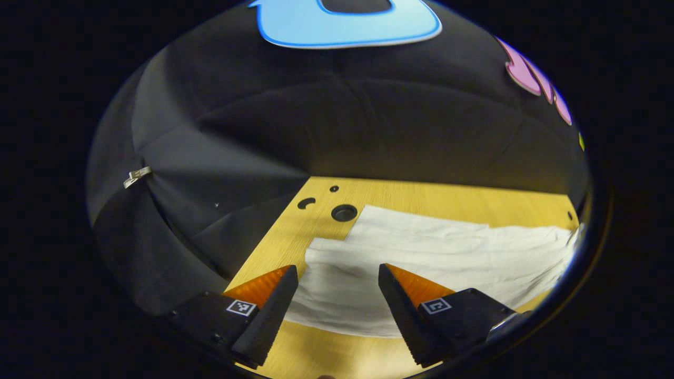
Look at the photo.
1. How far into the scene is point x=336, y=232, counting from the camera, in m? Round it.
Around 0.32 m.
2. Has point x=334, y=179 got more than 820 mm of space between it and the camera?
No.
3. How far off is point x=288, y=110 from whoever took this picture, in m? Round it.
Around 0.29 m.
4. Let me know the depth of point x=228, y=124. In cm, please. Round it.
Around 33 cm.
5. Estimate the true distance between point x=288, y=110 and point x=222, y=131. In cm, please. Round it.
Around 22 cm.
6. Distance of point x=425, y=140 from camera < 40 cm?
Yes.
